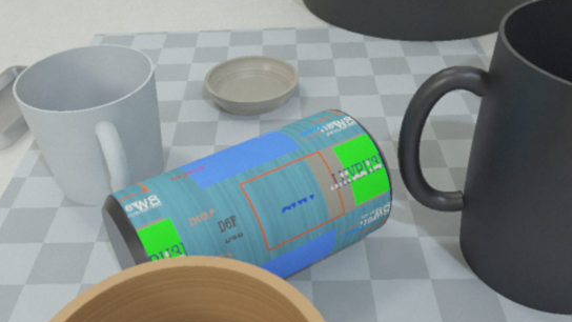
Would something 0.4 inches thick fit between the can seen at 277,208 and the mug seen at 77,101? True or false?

true

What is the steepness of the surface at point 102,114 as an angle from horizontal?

approx. 87 degrees

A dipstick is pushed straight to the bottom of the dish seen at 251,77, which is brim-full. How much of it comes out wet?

approx. 0.5 inches

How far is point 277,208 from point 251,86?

approx. 7.9 inches

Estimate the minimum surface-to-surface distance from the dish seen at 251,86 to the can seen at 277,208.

approx. 3.1 inches

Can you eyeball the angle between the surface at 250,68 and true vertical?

approx. 30 degrees

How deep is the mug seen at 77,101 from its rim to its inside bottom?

approx. 2.5 inches

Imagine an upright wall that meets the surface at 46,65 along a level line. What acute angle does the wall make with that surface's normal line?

approx. 87 degrees

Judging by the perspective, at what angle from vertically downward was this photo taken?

approx. 52 degrees

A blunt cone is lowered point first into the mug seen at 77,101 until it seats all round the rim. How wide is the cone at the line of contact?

approx. 2.8 inches

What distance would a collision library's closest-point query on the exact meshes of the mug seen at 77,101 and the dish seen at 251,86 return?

approx. 2.1 inches

